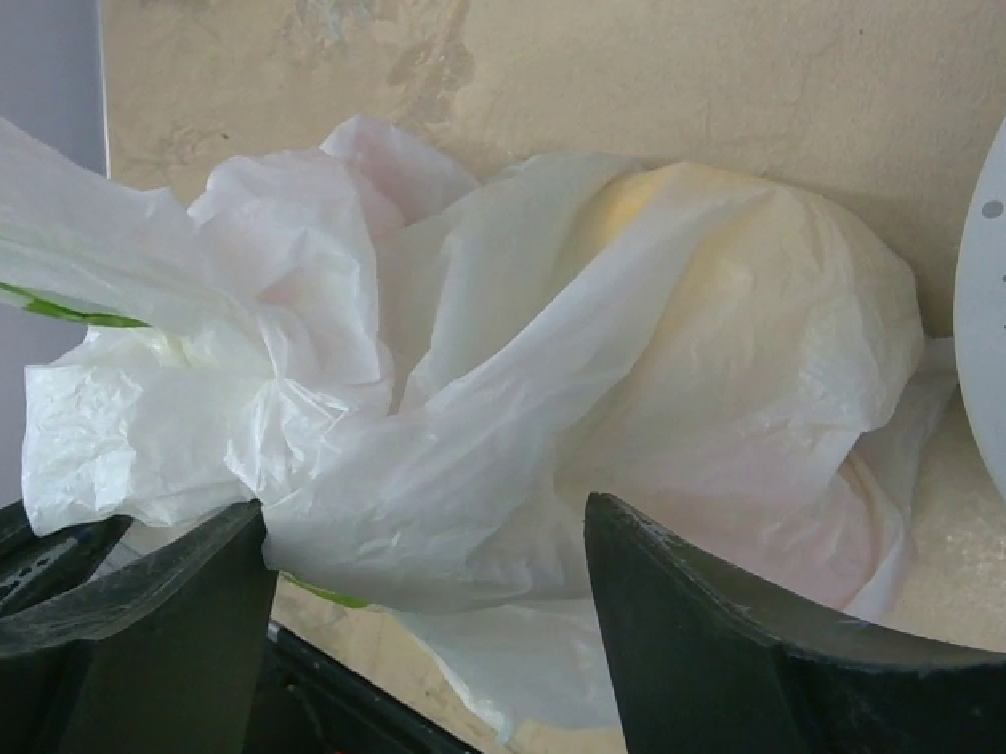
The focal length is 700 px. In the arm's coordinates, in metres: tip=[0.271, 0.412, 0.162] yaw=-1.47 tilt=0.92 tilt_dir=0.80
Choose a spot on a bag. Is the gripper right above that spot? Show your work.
Bag: pixel (649, 336)
Where the gripper would land: (434, 516)
Offset right in the image: about 0.027 m
Offset up in the image: about 0.037 m
Image right, in the arm's axes = (cos(yaw), sin(yaw)) = (cos(-1.47), sin(-1.47)) = (0.101, -0.995)
Image up, in the arm's axes = (-sin(yaw), cos(yaw)) = (0.995, 0.101)
Move = offset right * image right + offset up * image up = 0.027 * (0.101, -0.995) + 0.037 * (0.995, 0.101) = (0.040, -0.023) m
New position = tip + move = (0.271, 0.412) + (0.040, -0.023) = (0.311, 0.389) m
Distance to move = sqrt(0.040^2 + (-0.023)^2) = 0.046 m
Lined up (within 0.02 m)? 0.046 >= 0.02, so no
